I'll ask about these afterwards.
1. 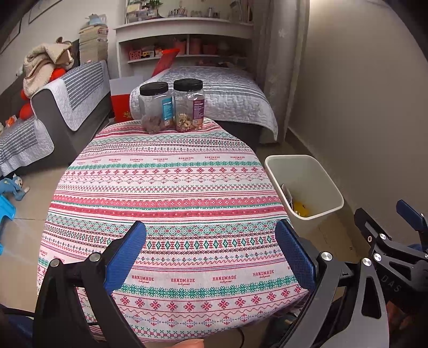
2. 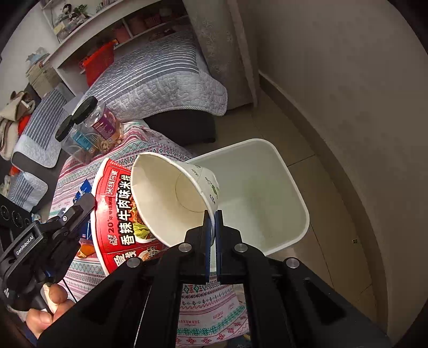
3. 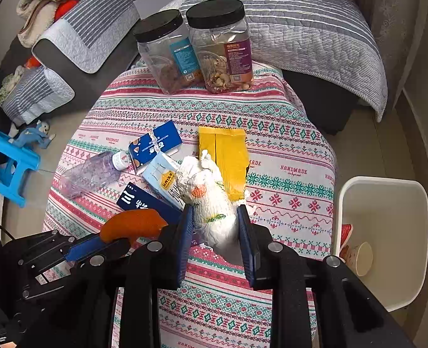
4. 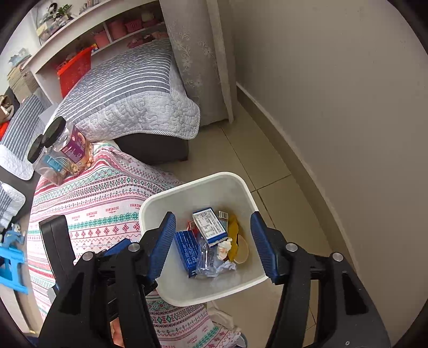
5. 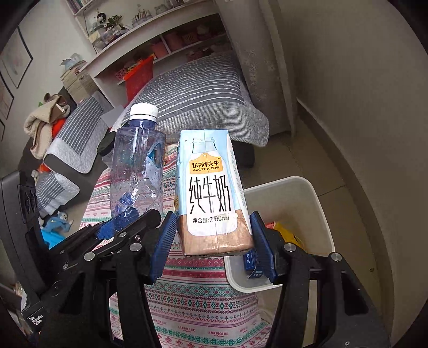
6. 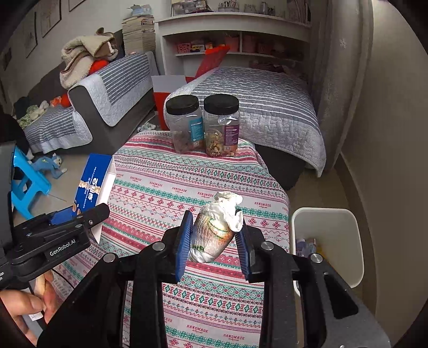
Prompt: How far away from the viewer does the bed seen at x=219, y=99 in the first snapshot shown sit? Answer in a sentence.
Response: Judging by eye, the bed seen at x=219, y=99 in the first snapshot shown is 56.1 cm from the camera.

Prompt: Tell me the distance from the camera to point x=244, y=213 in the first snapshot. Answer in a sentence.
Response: The distance between the camera and point x=244, y=213 in the first snapshot comes out to 34.0 cm.

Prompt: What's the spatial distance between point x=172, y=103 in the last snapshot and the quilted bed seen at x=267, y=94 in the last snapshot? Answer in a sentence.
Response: The estimated distance from the quilted bed seen at x=267, y=94 in the last snapshot to point x=172, y=103 in the last snapshot is 33.5 cm.

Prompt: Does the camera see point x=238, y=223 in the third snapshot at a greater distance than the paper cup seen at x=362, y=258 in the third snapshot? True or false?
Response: false

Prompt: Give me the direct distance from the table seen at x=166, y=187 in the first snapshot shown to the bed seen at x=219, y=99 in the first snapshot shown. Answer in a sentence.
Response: The 3D distance between the table seen at x=166, y=187 in the first snapshot shown and the bed seen at x=219, y=99 in the first snapshot shown comes to 38.8 cm.

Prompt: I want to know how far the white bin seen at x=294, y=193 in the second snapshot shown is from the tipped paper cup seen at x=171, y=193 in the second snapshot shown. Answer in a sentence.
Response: The segment joining the white bin seen at x=294, y=193 in the second snapshot shown and the tipped paper cup seen at x=171, y=193 in the second snapshot shown has a length of 22.3 cm.

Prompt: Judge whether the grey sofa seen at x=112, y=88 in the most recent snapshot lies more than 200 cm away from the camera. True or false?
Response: false

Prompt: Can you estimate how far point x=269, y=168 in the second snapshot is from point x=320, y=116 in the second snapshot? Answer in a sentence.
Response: A straight line from point x=320, y=116 in the second snapshot to point x=269, y=168 in the second snapshot would be 33.2 cm long.

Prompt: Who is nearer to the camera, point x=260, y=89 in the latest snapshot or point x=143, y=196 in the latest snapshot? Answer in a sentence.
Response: The nearer to the camera, of point x=260, y=89 in the latest snapshot and point x=143, y=196 in the latest snapshot, is point x=143, y=196 in the latest snapshot.

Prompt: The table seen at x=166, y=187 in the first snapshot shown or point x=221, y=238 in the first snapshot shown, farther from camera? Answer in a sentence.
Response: Ranking the table seen at x=166, y=187 in the first snapshot shown and point x=221, y=238 in the first snapshot shown by depth, the farther comes out as the table seen at x=166, y=187 in the first snapshot shown.

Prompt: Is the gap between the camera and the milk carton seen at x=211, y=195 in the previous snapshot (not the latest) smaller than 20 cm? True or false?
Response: true

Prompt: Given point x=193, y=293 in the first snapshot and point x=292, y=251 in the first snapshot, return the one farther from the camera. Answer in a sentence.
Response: Of point x=193, y=293 in the first snapshot and point x=292, y=251 in the first snapshot, the one sitting further away is point x=193, y=293 in the first snapshot.

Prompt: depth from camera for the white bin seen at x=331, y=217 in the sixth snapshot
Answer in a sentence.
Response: The estimated depth of the white bin seen at x=331, y=217 in the sixth snapshot from the camera is 37.0 cm.

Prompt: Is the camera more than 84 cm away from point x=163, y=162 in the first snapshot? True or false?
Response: false

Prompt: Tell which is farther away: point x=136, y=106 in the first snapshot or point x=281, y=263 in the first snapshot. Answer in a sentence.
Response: For point x=136, y=106 in the first snapshot versus point x=281, y=263 in the first snapshot, the deeper object is point x=136, y=106 in the first snapshot.

